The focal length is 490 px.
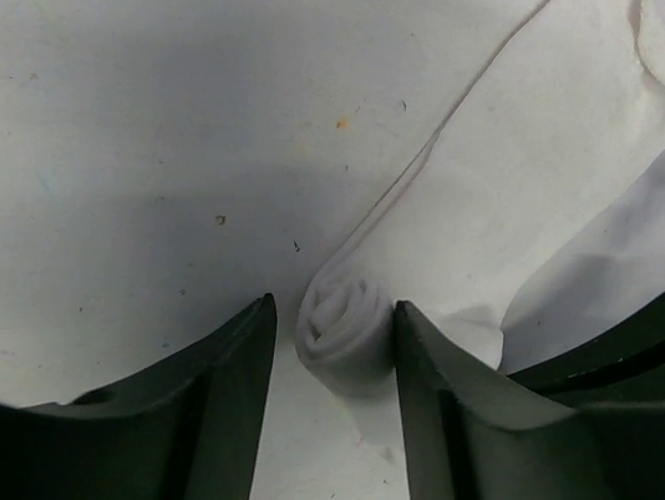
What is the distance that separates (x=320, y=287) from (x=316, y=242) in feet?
0.047

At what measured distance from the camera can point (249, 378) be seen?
0.111 m

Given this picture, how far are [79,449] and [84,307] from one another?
0.086 metres

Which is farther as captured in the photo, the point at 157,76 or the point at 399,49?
the point at 399,49

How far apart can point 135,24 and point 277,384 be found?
0.116 m

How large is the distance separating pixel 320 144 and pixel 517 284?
0.387 ft

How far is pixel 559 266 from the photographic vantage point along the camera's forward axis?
0.228 m

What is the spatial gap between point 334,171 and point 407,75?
0.036m

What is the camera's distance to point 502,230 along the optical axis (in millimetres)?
187

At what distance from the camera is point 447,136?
16.0 cm

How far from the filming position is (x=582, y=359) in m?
0.191

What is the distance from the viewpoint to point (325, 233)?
0.152 m

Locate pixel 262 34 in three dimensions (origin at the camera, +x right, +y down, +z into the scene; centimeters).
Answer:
(-1.7, -5.2, 11.8)

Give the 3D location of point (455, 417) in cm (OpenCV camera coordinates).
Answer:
(1.6, 2.2, 6.4)

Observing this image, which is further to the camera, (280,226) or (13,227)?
(280,226)

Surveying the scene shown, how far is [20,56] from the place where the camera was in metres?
0.098

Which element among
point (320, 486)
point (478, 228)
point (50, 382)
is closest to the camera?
point (50, 382)

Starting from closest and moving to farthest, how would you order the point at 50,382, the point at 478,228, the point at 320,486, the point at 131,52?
the point at 131,52 < the point at 50,382 < the point at 478,228 < the point at 320,486

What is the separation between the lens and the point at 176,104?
0.116 meters

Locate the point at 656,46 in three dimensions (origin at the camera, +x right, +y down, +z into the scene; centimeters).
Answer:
(12.5, -7.8, 18.1)

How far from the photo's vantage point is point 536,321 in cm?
23.7

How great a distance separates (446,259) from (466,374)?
0.095 m

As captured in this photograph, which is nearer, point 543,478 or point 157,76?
point 543,478
